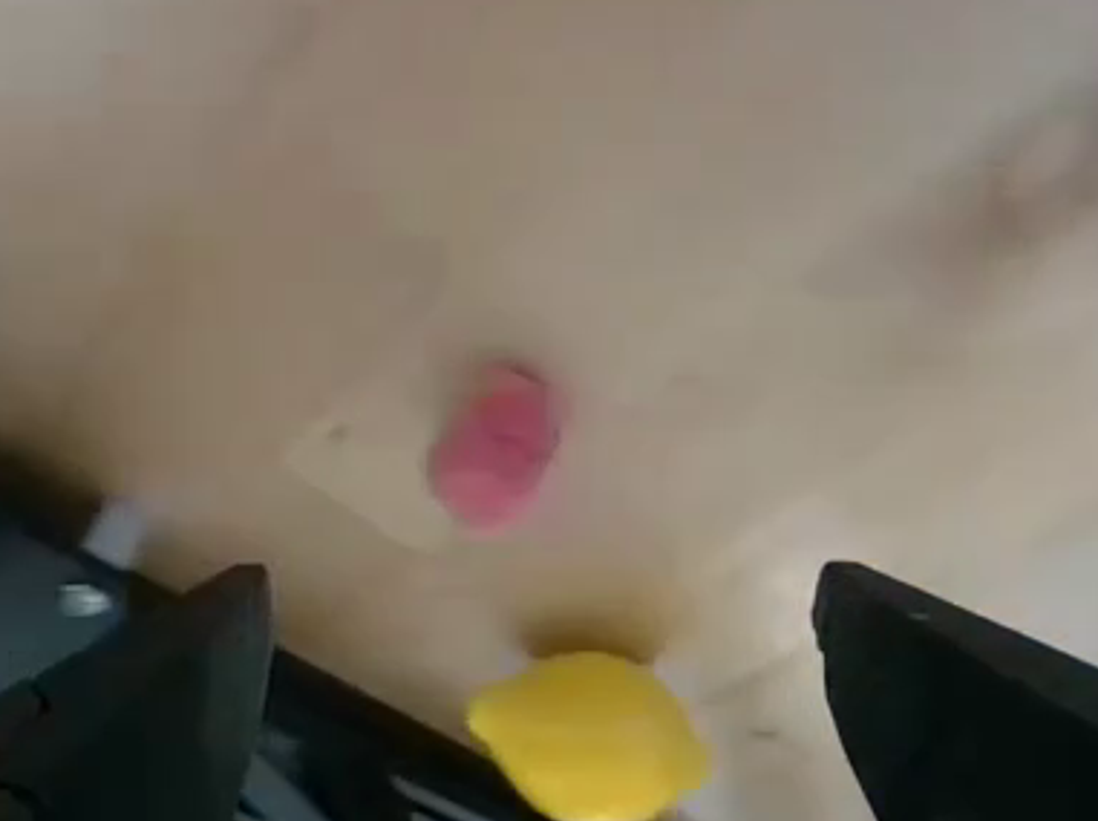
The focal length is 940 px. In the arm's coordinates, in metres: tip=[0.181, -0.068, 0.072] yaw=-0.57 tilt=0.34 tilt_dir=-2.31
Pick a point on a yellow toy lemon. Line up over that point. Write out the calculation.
Yellow toy lemon: at (580, 724)
Going straight down, the gripper lands at: (514, 270)
Offset right in the picture ≈ 0.021 m
Offset up in the picture ≈ -0.112 m
Picture right, in the arm's axes = (cos(yaw), sin(yaw)) = (cos(-0.57), sin(-0.57)) = (0.842, -0.540)
Picture up, in the arm's axes = (-sin(yaw), cos(yaw)) = (0.540, 0.842)
Move = offset right × picture right + offset up × picture up = 0.021 × (0.842, -0.540) + (-0.112) × (0.540, 0.842) = (-0.043, -0.106) m
Target = tip + move = (0.181, -0.068) + (-0.043, -0.106) = (0.138, -0.174) m
Distance to move = √((-0.043)² + (-0.106)²) = 0.114 m
Lined up to begin with (within 0.02 m)? 0.114 ≥ 0.02, so no
